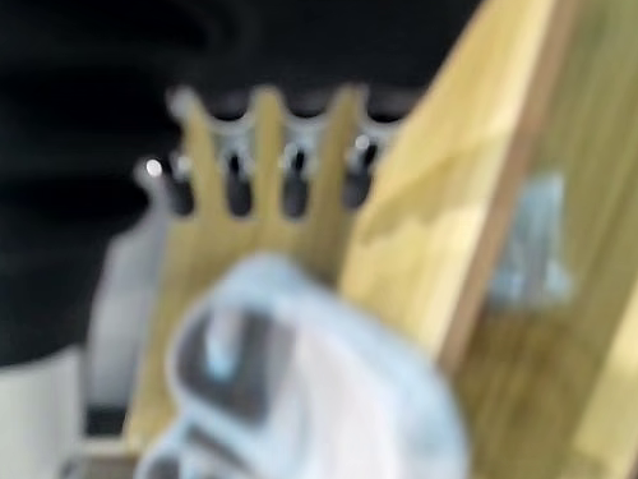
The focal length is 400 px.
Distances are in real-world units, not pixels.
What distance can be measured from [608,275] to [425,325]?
7.75 inches

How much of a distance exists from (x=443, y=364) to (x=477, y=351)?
0.23 metres

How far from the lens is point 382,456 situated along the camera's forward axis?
7.31 inches

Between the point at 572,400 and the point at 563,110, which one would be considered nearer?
the point at 572,400

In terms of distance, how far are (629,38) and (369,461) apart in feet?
1.24

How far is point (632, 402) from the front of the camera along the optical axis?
0.961ft

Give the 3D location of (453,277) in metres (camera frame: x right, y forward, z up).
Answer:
(0.066, 0.207, -0.020)

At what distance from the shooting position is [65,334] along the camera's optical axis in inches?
3.14

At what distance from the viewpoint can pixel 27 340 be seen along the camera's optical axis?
0.246 feet

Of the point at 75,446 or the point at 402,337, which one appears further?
the point at 402,337

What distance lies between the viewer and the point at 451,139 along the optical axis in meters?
0.23

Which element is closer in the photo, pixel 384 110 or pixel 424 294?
pixel 384 110

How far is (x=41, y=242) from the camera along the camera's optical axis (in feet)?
0.19

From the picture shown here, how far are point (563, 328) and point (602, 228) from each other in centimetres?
8.4

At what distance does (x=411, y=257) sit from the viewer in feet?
0.77

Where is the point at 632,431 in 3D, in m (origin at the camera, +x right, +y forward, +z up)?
(0.216, 0.289, -0.133)

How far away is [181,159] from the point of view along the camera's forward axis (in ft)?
0.45
